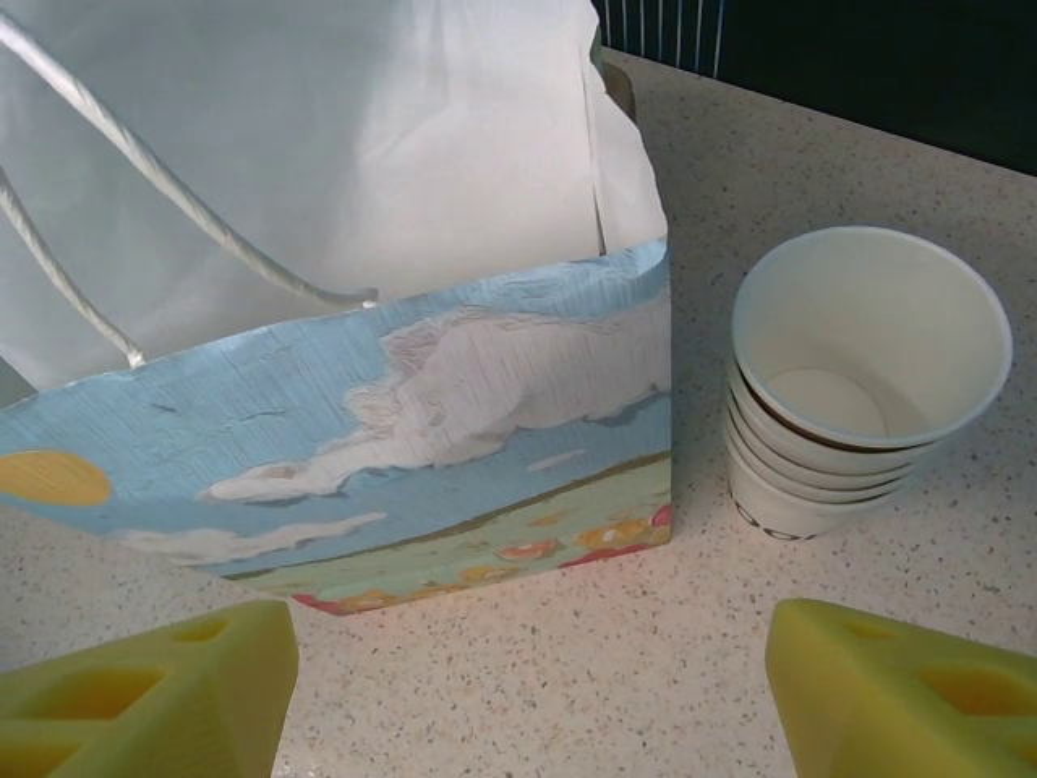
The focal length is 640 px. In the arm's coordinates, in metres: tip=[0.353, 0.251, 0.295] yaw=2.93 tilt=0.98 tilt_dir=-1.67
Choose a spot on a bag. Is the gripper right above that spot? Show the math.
Bag: pixel (456, 436)
Where the gripper would land: (625, 716)
Error right in the picture: about -0.034 m
Error up in the picture: about 0.067 m
Picture right, in the arm's axes = (cos(yaw), sin(yaw)) = (cos(2.93), sin(2.93)) = (-0.978, 0.210)
Picture up, in the arm's axes = (-sin(yaw), cos(yaw)) = (-0.210, -0.978)
Move = error right * picture right + error up * picture up = -0.034 * (-0.978, 0.210) + 0.067 * (-0.210, -0.978) = (0.019, -0.073) m
New position = tip + move = (0.353, 0.251) + (0.019, -0.073) = (0.372, 0.178) m
Distance to move = sqrt(0.019^2 + (-0.073)^2) = 0.075 m
Lined up (within 0.02 m)? 0.075 >= 0.02, so no
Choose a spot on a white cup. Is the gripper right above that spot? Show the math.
White cup: pixel (872, 341)
Where the gripper would land: (625, 716)
Error right in the picture: about 0.123 m
Error up in the picture: about 0.135 m
Picture right, in the arm's axes = (cos(yaw), sin(yaw)) = (cos(2.93), sin(2.93)) = (-0.978, 0.210)
Picture up, in the arm's axes = (-sin(yaw), cos(yaw)) = (-0.210, -0.978)
Move = error right * picture right + error up * picture up = 0.123 * (-0.978, 0.210) + 0.135 * (-0.210, -0.978) = (-0.149, -0.106) m
New position = tip + move = (0.353, 0.251) + (-0.149, -0.106) = (0.204, 0.145) m
Distance to move = sqrt((-0.149)^2 + (-0.106)^2) = 0.183 m
Lined up (within 0.02 m)? 0.183 >= 0.02, so no
